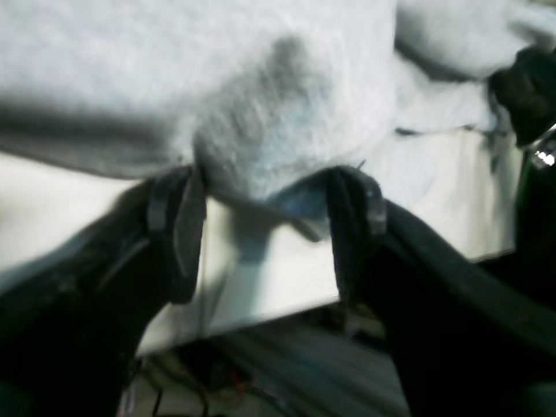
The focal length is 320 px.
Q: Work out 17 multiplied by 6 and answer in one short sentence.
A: 17 multiplied by 6 is 102.
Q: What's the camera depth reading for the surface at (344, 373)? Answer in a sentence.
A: Along the camera's viewing axis, the surface at (344, 373) is 28.9 centimetres out.
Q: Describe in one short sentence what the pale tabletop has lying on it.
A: A crumpled grey cloth is lying on the pale tabletop.
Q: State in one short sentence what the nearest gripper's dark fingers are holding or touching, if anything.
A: The dark fingers appear to be touching or pinching a fold of grey fabric.
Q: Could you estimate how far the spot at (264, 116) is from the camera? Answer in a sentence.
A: Relative to the camera, the spot at (264, 116) sits at a depth of 10.7 centimetres.
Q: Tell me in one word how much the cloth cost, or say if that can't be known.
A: Unknown
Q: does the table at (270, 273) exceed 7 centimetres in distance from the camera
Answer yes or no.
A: yes
